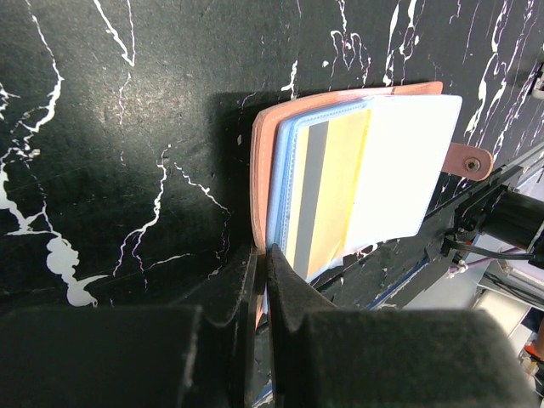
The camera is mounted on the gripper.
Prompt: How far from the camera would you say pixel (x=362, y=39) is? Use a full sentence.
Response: From where the picture was taken, pixel (x=362, y=39) is about 14.7 centimeters away.

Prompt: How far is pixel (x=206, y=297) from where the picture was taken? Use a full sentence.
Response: The distance between the lens and pixel (x=206, y=297) is 8.5 centimeters.

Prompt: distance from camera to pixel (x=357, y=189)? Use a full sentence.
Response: Looking through the camera, pixel (x=357, y=189) is about 17.4 centimeters away.

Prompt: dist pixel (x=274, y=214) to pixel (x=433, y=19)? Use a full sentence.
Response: The segment joining pixel (x=274, y=214) and pixel (x=433, y=19) has a length of 14.2 centimeters.

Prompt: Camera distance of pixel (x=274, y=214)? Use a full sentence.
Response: In this image, the depth of pixel (x=274, y=214) is roughly 13.4 centimeters.

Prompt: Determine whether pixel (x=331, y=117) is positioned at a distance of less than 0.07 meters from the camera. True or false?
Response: false

